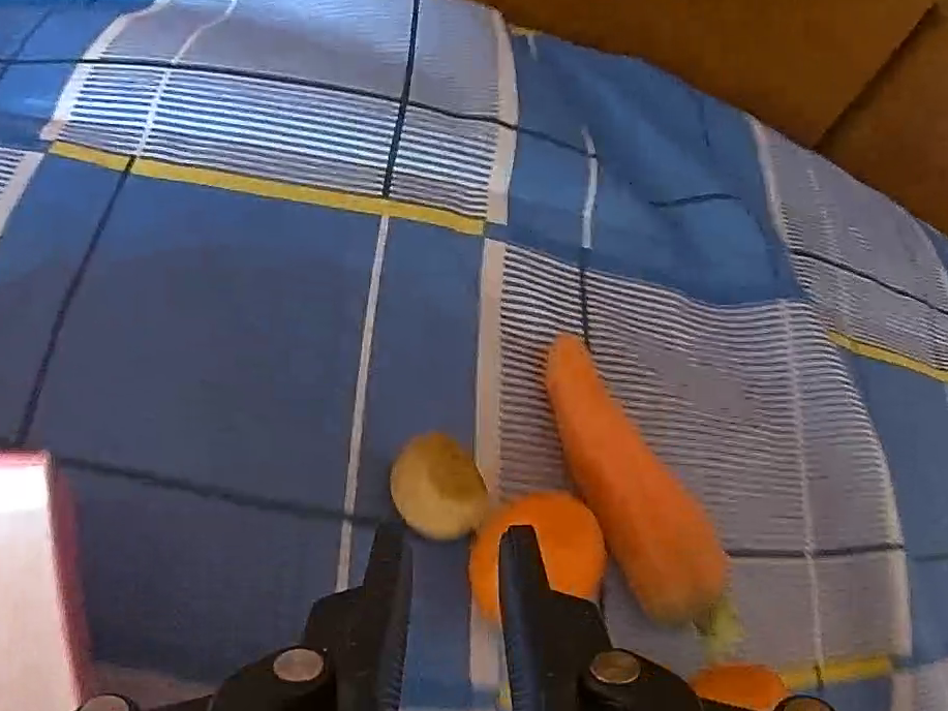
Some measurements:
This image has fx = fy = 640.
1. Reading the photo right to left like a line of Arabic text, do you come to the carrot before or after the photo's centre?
Before.
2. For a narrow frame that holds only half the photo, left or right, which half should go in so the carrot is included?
Right.
